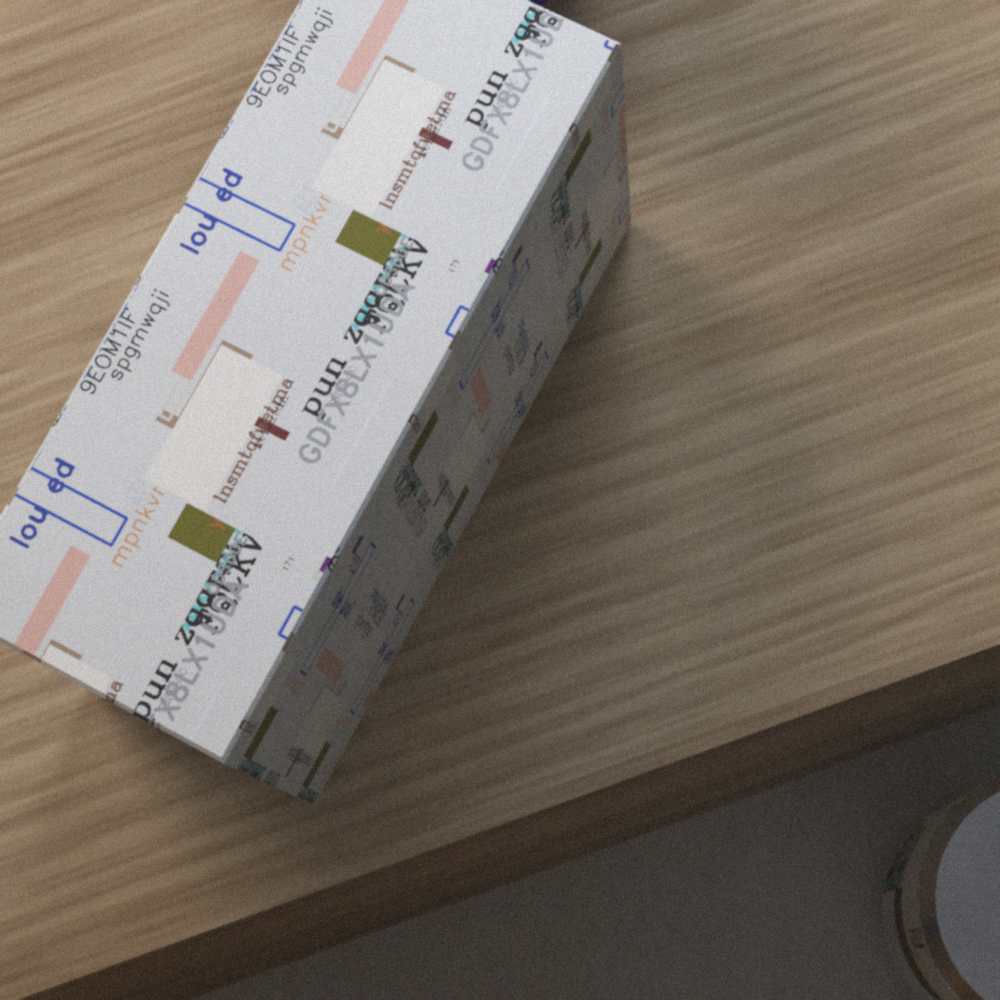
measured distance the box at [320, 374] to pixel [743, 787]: 0.282 meters
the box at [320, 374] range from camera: 0.397 meters
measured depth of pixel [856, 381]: 0.492 meters
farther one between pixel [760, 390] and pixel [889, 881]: Pixel [889, 881]
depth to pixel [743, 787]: 0.634 meters
